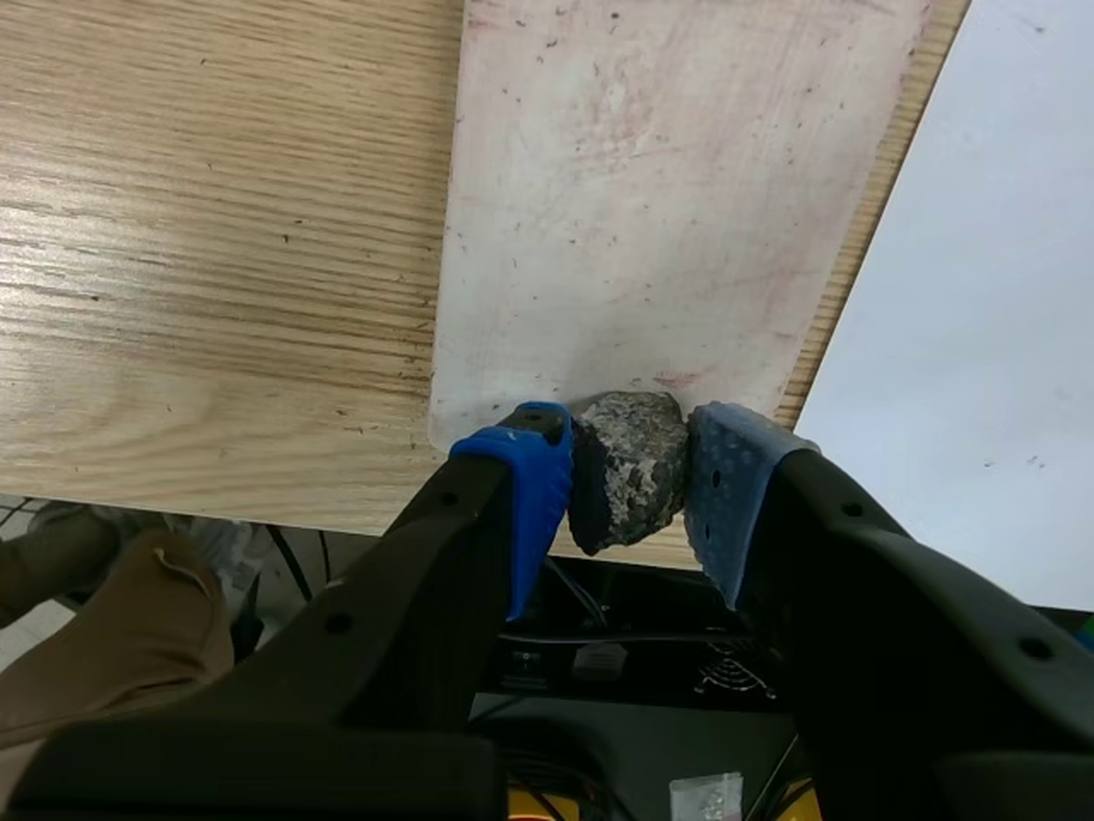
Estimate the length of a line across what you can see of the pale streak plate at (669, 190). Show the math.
Real size ≈ 6.8 cm
Edge pixels: (445, 224), (853, 224)
Apparent size = 853 − 445 = 408 px
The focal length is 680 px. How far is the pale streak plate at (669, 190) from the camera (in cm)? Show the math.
Distance from the camera = focal length × real size ÷ apparent size = 680 × 6.8 ÷ 408 = 11.3 cm
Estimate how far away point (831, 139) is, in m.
0.104
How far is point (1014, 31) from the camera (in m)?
0.102
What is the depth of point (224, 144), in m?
0.104
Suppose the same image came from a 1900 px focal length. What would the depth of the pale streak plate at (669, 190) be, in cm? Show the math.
Distance from the camera = focal length × real size ÷ apparent size = 1900 × 6.8 ÷ 408 = 31.7 cm
